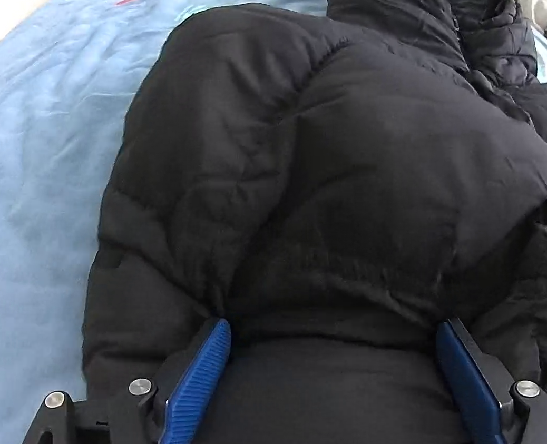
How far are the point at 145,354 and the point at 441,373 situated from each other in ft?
0.326

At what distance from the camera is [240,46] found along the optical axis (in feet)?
0.420

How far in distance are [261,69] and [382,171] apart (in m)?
0.068

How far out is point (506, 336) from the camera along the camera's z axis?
87 mm

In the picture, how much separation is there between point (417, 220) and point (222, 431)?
0.082 meters

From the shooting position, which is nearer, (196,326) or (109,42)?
(196,326)

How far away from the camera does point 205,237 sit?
0.104m

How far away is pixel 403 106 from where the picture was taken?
10.5 centimetres

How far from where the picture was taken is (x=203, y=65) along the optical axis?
12.5cm

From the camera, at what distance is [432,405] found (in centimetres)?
7.1

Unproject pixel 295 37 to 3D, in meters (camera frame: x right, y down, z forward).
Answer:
(0.007, -0.082, 0.128)

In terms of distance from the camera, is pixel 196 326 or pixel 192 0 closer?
pixel 196 326

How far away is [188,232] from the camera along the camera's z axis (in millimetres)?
106

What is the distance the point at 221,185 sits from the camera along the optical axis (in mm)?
107

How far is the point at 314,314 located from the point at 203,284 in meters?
0.037

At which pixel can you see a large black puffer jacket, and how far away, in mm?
(337, 170), 99 mm

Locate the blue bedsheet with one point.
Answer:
(20,129)

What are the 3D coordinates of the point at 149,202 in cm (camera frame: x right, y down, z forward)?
(-4.6, -0.7, 11.3)

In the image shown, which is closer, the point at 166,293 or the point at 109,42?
the point at 166,293
